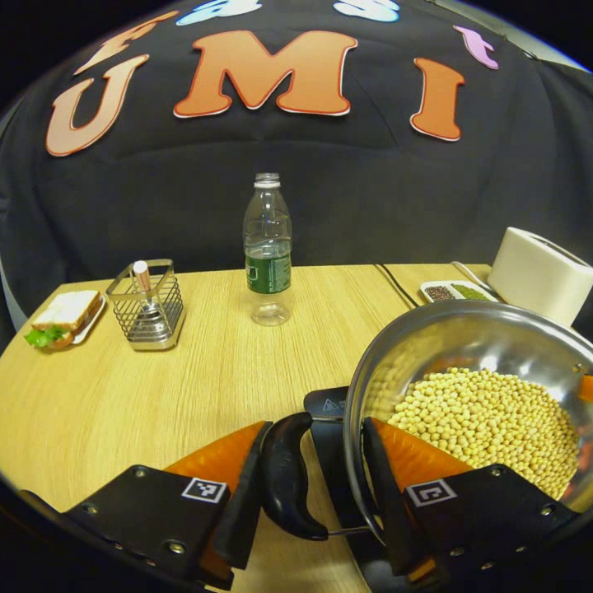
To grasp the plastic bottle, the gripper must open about 2.4 inches.
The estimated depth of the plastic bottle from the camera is 12.0 inches.
